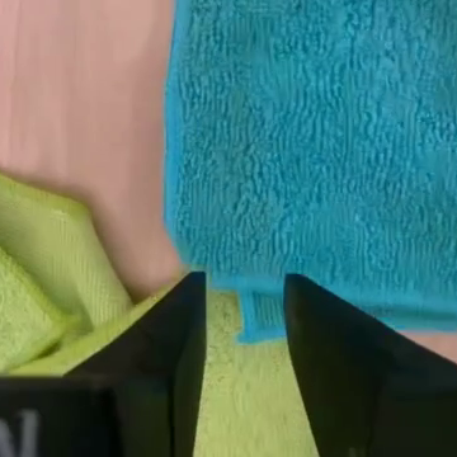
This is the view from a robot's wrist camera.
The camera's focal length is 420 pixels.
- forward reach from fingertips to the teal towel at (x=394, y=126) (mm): 33
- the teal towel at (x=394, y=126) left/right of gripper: right
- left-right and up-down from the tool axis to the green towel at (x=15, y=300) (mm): left: 81 / down: 21
